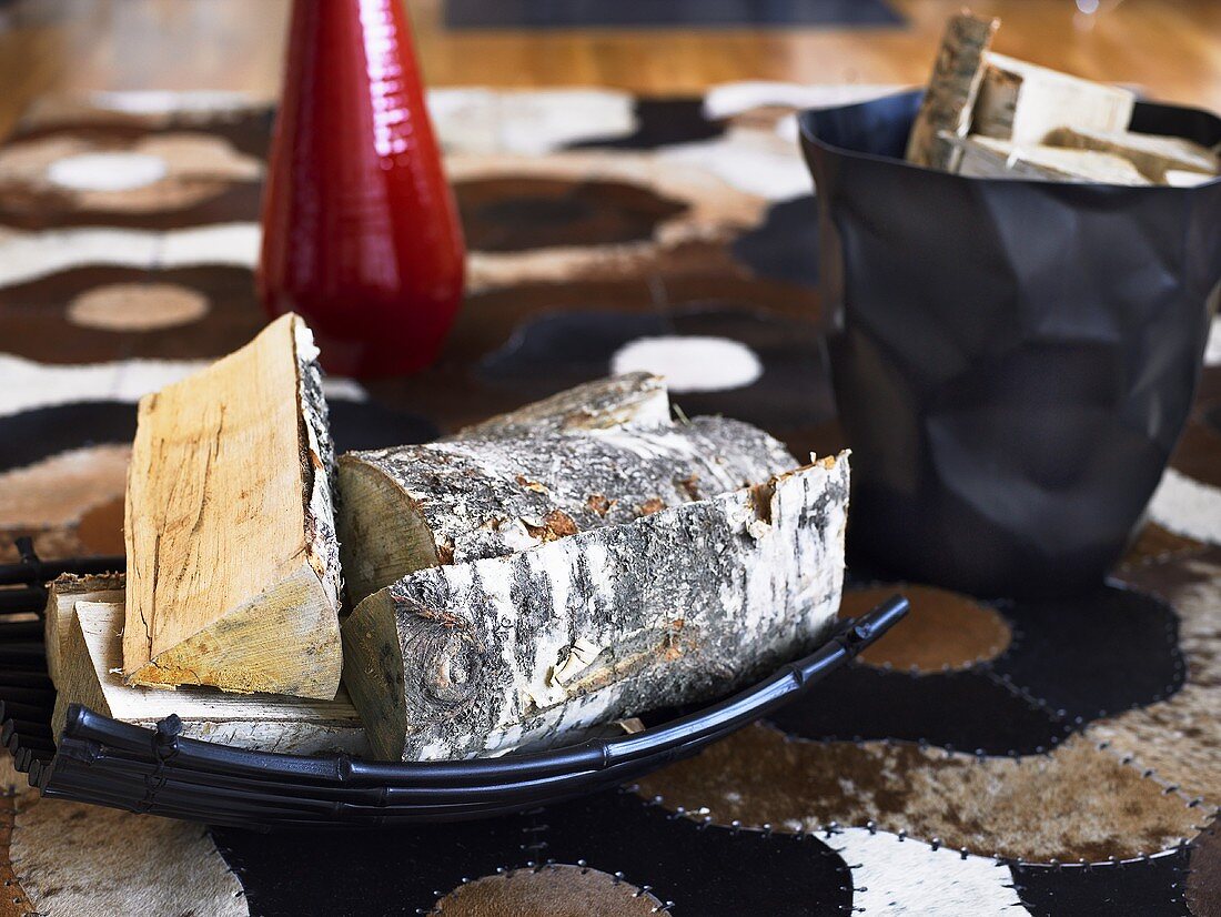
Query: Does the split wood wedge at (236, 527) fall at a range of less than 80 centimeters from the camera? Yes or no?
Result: no
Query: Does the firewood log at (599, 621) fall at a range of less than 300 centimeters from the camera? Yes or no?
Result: yes
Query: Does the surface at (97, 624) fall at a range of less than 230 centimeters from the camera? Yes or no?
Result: yes
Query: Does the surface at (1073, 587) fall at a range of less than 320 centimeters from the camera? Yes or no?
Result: yes
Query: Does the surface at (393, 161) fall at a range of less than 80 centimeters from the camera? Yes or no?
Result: no
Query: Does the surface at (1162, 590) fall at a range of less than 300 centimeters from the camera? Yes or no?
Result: yes
